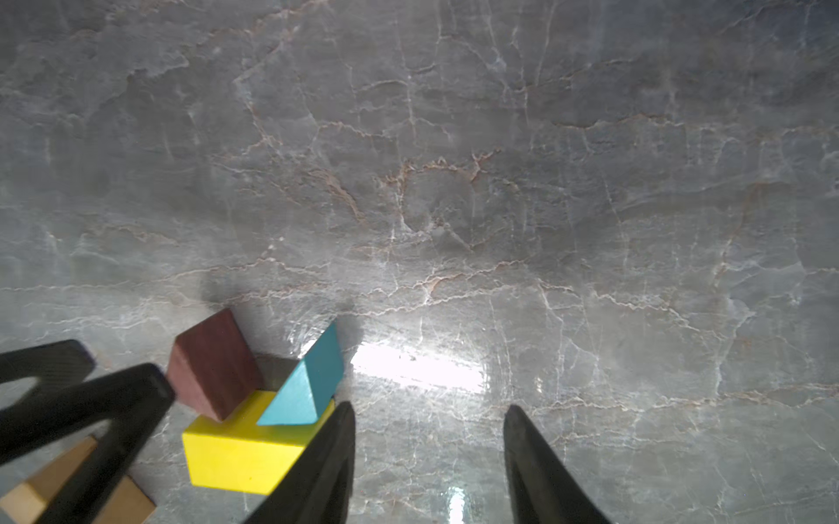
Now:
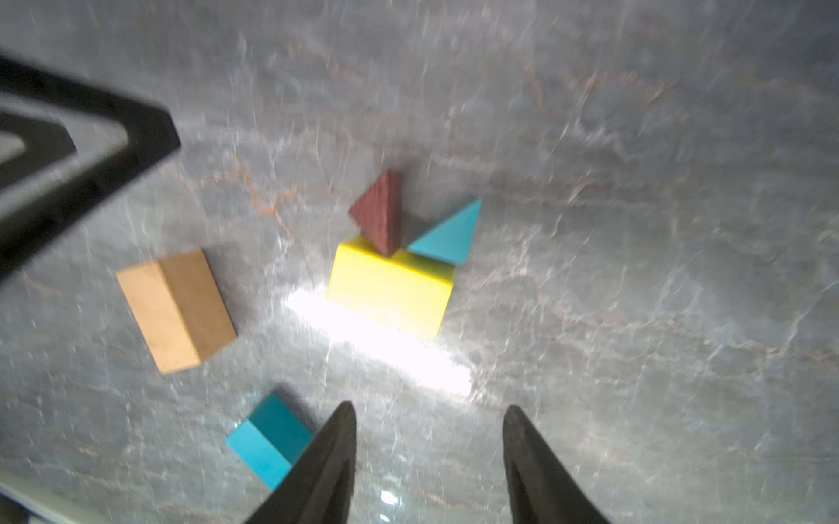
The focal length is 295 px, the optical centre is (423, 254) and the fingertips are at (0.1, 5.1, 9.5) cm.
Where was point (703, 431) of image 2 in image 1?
[654, 498]
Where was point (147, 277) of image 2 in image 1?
out of view
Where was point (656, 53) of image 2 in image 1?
[459, 130]
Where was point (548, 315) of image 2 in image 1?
[446, 420]
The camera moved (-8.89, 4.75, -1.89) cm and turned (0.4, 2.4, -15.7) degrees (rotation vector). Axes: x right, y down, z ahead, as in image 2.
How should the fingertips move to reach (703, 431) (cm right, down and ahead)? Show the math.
In image 1: (654, 498)
Lens distortion: small
Corrected for the turn = (654, 498) rotated by (-0.4, -2.4, 15.7) degrees = (564, 546)
Shift in x = 564 − 703 = -139 px
Pixels from centre = 564 − 423 = 141 px
Depth = (focal length × move right − pixels from centre × move ahead) / shift = (295 × (-8.89) − 141 × (-1.89)) / (-139) = (-2622.55 − (-266.49)) / (-139) = -2356.06 / (-139) = 17.0 cm
Right of the camera ≈ 16.2 cm
Down from the camera ≈ 9.6 cm
Offset = (right, down, depth) − fingertips = (16.2, 9.6, 17.0) − (0.1, 5.1, 9.5) = (16.1, 4.5, 7.5) cm
Between the fingers? no
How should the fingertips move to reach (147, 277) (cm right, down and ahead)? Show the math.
In image 1: out of view, so can't triangulate
Depth by eye ≈ 16.2 cm
Right of the camera ≈ -15.3 cm
Down from the camera ≈ 1.1 cm
Offset = (right, down, depth) − fingertips = (-15.3, 1.1, 16.2) − (0.1, 5.1, 9.5) = (-15.4, -4.0, 6.7) cm
Between the fingers? no
